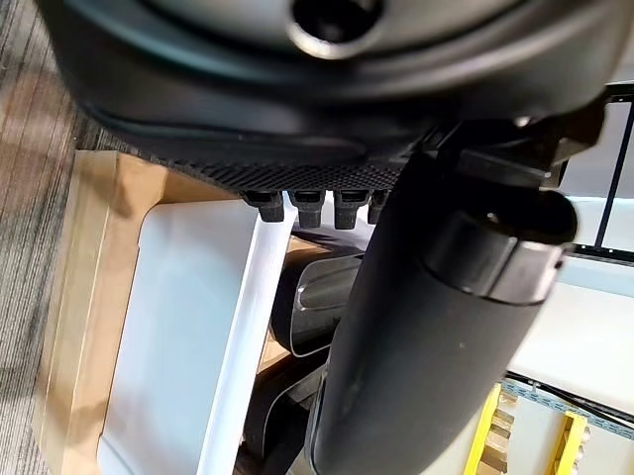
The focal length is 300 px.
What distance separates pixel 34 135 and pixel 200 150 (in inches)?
24.14

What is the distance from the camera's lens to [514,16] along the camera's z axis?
0.040 meters

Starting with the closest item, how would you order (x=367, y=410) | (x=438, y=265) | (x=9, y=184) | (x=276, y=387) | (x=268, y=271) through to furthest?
(x=438, y=265)
(x=367, y=410)
(x=268, y=271)
(x=276, y=387)
(x=9, y=184)

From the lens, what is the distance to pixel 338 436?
96 mm

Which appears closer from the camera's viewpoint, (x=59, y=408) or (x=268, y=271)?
(x=268, y=271)

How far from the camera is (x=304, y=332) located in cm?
40.9

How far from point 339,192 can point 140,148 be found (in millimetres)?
88

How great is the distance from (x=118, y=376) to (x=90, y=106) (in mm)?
538

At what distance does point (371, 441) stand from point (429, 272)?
0.058m

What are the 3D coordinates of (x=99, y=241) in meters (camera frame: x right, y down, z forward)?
(-0.353, -0.014, 0.456)

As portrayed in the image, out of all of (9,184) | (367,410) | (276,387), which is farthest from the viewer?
(9,184)

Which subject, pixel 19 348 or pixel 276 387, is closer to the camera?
pixel 276 387

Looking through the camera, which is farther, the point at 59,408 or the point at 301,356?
the point at 59,408

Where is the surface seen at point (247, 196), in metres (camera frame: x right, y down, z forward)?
(-0.038, -0.024, 0.133)

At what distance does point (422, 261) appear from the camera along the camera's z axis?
0.064 meters

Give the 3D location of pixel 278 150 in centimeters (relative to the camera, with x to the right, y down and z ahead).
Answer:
(-1.1, -2.0, 6.1)

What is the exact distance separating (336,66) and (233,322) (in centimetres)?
29.1

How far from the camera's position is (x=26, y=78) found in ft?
1.433

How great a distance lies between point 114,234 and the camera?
449mm

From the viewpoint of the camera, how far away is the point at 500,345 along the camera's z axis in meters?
0.069

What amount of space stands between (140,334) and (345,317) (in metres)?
0.460

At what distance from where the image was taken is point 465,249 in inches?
2.34

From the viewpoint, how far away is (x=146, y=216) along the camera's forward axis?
1.507 feet
